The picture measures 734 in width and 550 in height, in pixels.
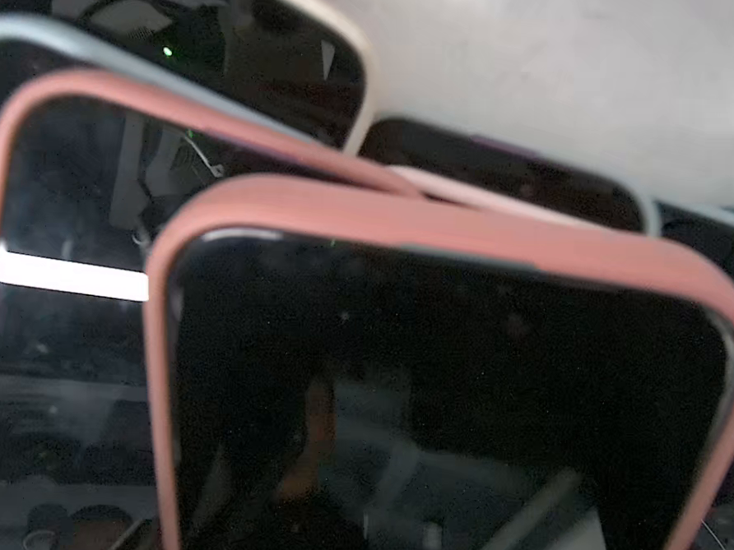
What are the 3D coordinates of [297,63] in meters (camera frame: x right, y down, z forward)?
(-0.012, -0.037, 0.102)

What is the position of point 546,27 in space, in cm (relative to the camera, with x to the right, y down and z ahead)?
(4.1, -5.2, 11.7)

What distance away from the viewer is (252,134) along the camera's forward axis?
88 millimetres

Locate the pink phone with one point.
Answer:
(446, 413)

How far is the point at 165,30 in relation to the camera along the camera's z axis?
9.9 cm

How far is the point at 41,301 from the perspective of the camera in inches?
3.99

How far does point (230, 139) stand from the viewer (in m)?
0.09

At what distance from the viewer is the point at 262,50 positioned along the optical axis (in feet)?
0.33

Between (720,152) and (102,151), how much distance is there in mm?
129

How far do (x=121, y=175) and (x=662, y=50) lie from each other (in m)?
0.11

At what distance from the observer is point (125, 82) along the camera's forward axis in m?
0.09

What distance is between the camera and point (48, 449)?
0.11 m

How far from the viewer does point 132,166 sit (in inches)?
3.58
